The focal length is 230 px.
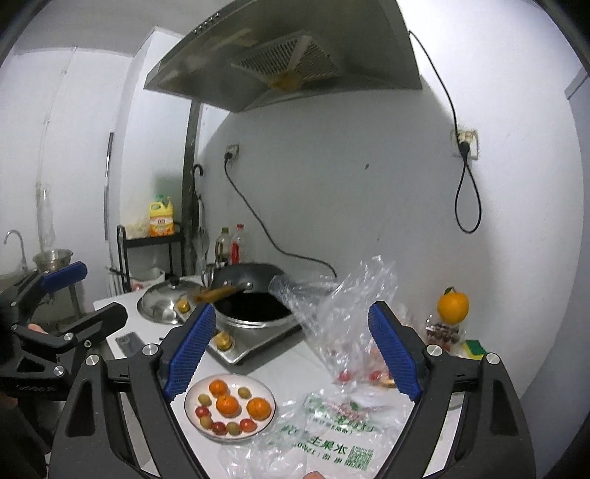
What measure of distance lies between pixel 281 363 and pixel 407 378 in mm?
525

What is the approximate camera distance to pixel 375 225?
0.710 m

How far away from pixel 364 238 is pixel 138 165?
48.23 inches

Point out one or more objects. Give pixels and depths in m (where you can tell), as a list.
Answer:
- metal lid (166, 299): 0.710 m
- printed plastic bag (325, 439)

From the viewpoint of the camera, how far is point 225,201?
3.659ft

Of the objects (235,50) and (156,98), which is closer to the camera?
(235,50)

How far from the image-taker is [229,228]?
1109 millimetres

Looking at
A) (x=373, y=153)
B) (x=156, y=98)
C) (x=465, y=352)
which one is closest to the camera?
(x=465, y=352)

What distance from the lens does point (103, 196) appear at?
1.123m

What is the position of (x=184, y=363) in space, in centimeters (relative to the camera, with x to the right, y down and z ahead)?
(-4.6, 5.2, 7.9)

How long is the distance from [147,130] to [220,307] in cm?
110.8

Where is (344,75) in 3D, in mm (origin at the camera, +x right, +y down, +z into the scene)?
(196, -611, 659)

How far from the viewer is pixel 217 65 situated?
1.927 ft

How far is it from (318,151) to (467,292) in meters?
0.718

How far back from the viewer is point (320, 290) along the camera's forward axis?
664mm

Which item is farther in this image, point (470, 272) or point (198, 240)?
point (198, 240)

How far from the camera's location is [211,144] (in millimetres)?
1155

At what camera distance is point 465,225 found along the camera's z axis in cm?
53.8
